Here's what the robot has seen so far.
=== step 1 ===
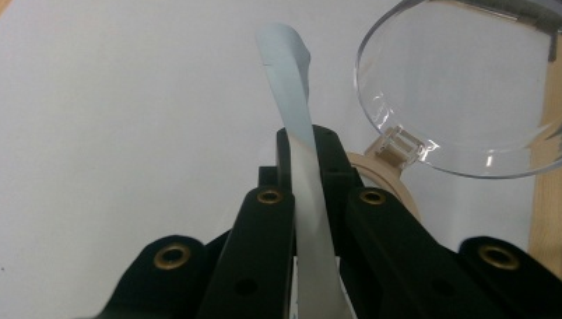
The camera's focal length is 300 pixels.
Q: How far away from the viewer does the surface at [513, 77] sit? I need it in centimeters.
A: 28.3 cm
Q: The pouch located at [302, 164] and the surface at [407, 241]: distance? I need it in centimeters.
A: 4.0 cm
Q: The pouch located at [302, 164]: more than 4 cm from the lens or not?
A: Yes
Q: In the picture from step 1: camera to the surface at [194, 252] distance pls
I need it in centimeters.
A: 6.4 cm
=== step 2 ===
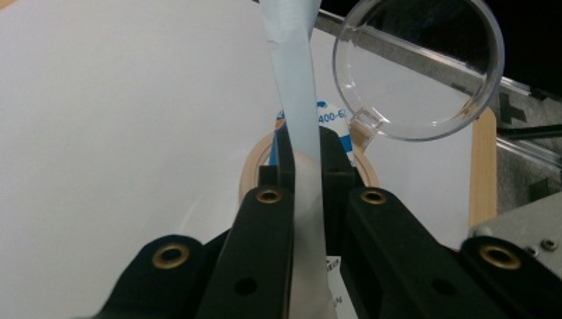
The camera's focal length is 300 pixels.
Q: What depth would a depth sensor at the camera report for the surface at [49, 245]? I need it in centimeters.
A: 21.3 cm
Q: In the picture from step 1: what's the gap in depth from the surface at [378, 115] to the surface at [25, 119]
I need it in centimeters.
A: 12.8 cm
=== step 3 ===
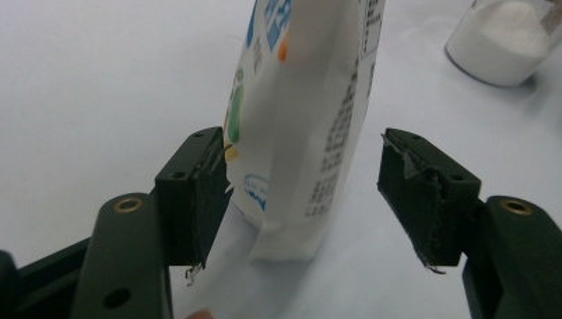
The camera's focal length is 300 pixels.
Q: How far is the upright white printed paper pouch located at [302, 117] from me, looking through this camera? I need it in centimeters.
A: 7.9 cm
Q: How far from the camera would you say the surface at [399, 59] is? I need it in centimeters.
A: 27.4 cm
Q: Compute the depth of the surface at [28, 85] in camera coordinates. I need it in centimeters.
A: 17.8 cm
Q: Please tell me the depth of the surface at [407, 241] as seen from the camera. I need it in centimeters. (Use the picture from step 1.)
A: 6.3 cm
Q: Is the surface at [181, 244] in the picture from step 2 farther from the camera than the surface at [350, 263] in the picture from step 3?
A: No
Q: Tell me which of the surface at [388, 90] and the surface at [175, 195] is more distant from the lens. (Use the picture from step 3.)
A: The surface at [388, 90]
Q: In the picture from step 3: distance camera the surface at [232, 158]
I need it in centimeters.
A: 10.0 cm
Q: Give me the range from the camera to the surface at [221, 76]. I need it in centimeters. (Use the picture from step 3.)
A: 21.5 cm
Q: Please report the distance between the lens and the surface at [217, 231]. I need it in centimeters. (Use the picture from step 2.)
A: 24.0 cm
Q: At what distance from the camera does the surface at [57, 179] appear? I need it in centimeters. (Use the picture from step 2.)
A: 23.6 cm
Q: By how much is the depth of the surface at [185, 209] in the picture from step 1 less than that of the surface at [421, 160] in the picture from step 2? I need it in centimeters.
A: 7.5 cm
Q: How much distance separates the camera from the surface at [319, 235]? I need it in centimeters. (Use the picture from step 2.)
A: 8.5 cm
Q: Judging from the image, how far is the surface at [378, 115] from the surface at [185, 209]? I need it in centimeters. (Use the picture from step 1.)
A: 17.1 cm
